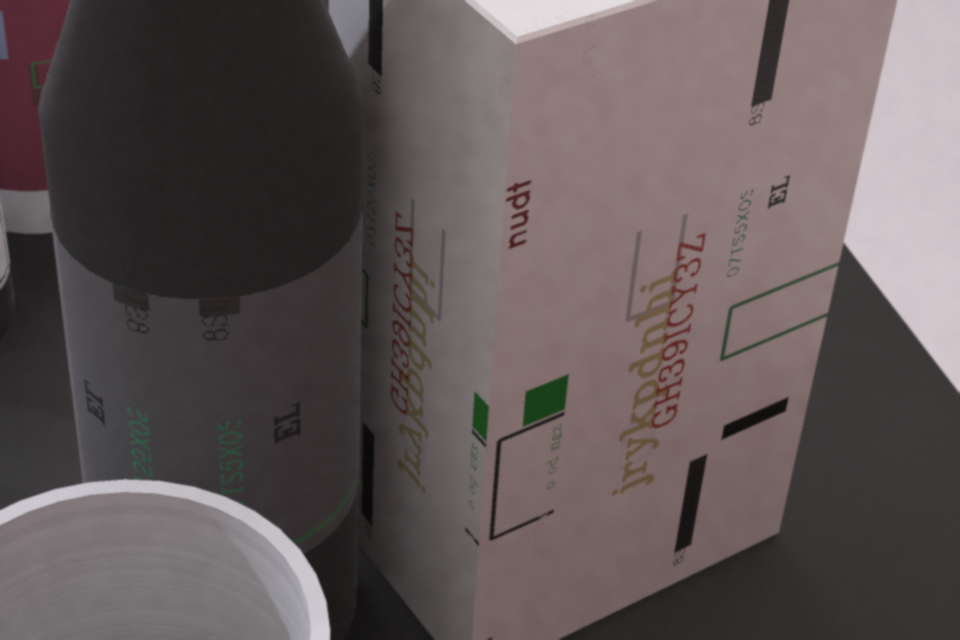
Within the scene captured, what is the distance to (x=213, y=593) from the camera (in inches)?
13.40

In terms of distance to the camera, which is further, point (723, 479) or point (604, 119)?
point (723, 479)

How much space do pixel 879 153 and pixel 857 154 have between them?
6.245 ft

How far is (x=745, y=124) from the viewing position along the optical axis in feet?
1.19

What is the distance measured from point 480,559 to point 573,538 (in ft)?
0.09

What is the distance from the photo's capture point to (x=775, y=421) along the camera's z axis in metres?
0.43

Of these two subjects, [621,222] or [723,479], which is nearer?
[621,222]

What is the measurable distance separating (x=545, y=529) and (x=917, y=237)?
1.79 metres

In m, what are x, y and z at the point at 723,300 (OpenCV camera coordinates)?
(0.051, -0.004, 0.393)

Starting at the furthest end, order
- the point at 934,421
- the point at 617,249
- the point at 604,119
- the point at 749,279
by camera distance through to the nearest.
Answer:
the point at 934,421
the point at 749,279
the point at 617,249
the point at 604,119

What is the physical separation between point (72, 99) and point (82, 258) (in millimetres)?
32

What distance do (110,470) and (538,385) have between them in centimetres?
8.9

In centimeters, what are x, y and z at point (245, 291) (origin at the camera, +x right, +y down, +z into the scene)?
(-4.3, -0.5, 34.5)

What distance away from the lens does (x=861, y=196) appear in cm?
217.6

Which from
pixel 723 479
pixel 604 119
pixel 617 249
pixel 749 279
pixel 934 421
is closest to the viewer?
pixel 604 119

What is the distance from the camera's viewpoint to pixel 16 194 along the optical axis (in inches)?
20.93

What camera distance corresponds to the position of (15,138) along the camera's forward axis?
1.703ft

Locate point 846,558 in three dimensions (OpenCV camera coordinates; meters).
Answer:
(0.089, 0.058, 0.460)

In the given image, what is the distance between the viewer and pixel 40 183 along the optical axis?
0.53 m

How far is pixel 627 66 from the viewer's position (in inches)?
13.17

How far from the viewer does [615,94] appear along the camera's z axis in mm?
337

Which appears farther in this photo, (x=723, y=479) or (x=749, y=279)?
(x=723, y=479)

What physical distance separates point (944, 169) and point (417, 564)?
1.90 metres
